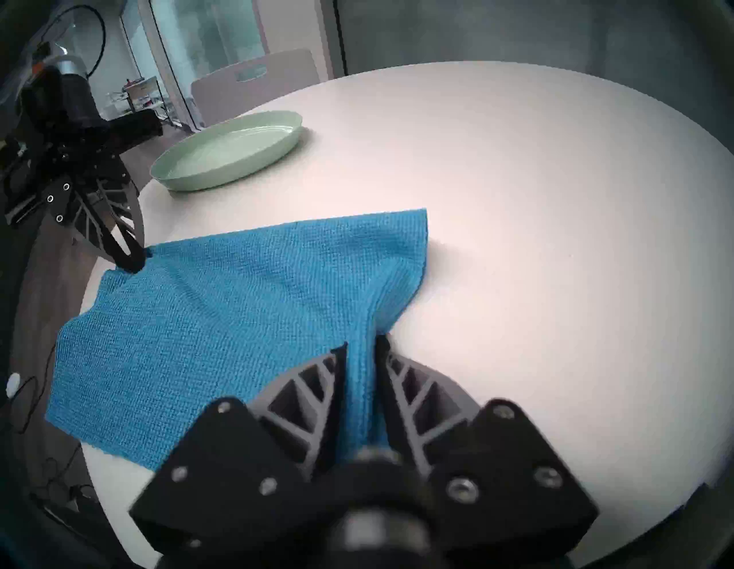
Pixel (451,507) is 5.0cm above the table.
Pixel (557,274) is 0.0cm above the table.
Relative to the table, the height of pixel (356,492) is 5.1cm.
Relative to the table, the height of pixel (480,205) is 0.0cm.
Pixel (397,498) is 5.0cm above the table.
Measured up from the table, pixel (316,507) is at 5.3cm.
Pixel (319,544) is 5.7cm above the table.
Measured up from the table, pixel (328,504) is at 5.3cm.
